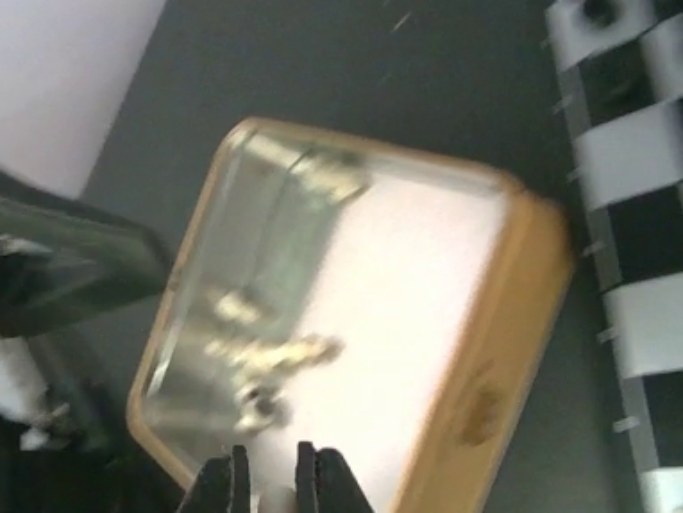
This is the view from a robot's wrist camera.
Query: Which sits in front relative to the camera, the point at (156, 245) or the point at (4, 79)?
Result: the point at (156, 245)
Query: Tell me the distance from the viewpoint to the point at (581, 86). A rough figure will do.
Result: 29 centimetres
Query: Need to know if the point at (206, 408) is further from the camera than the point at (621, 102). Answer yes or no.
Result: yes
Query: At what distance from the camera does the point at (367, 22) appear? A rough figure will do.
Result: 41 centimetres
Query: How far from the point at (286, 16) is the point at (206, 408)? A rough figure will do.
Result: 26 centimetres
